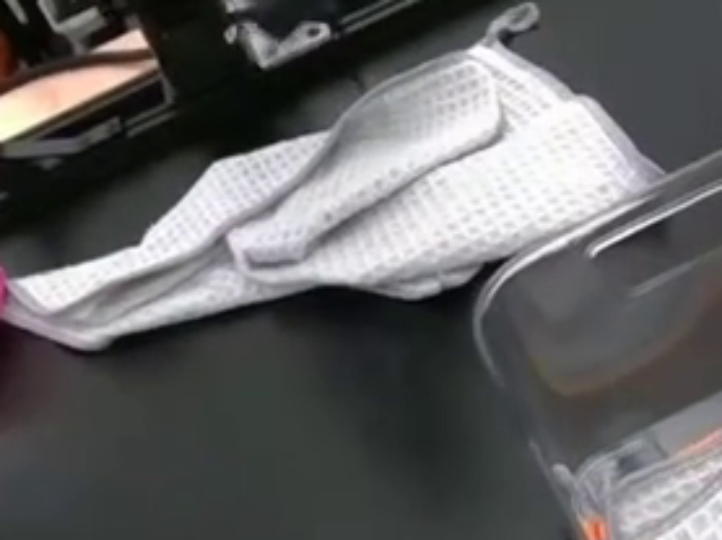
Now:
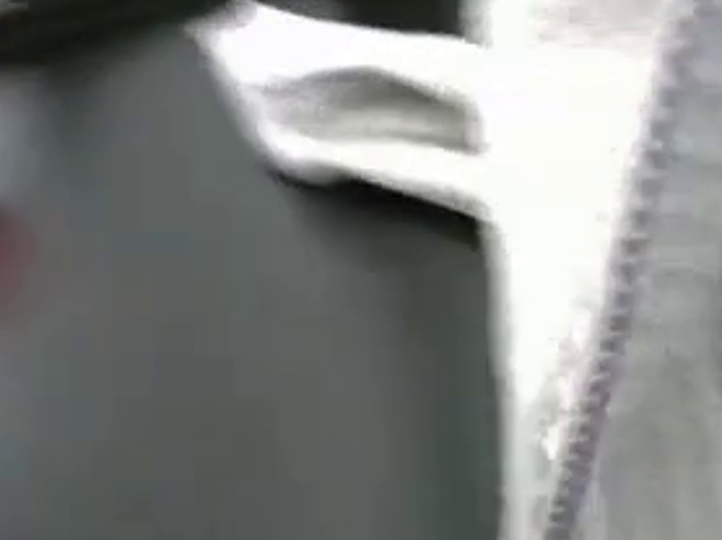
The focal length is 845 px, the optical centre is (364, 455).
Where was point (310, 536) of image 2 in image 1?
[202, 462]
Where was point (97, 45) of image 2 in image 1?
[60, 208]
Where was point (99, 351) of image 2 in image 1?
[102, 399]
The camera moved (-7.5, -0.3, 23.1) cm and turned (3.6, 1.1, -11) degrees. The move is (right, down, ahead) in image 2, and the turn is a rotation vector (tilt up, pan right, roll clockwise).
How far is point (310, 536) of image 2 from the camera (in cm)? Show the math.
Match in image 1: (202, 462)
Lens distortion: small
Without the rotation = (202, 462) rotated by (-3.6, -1.1, 11) degrees = (182, 482)
Disparity in x = 182 - 310 = -128 px
Pixels from centre = 182 - 364 = -182 px
Depth = (focal length · move right - pixels from centre · move ahead) / disparity = (845 · (-7.5) - (-182) · 23.1) / (-128) = (-6337.5 - (-4204.2)) / (-128) = -2133.3 / (-128) = 16.7 cm
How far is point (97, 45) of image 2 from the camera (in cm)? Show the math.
Match in image 1: (60, 208)
Lens distortion: small
Without the rotation = (60, 208) rotated by (-3.6, -1.1, 11) degrees = (95, 209)
Disparity in y = 209 - 45 = 164 px
Pixels from centre = 209 - 455 = -246 px
Depth = (focal length · move down - pixels from centre · move ahead) / disparity = (845 · (-0.3) - (-246) · 23.1) / 164 = (-253.5 - (-5682.6)) / 164 = 5429.1 / 164 = 33.1 cm
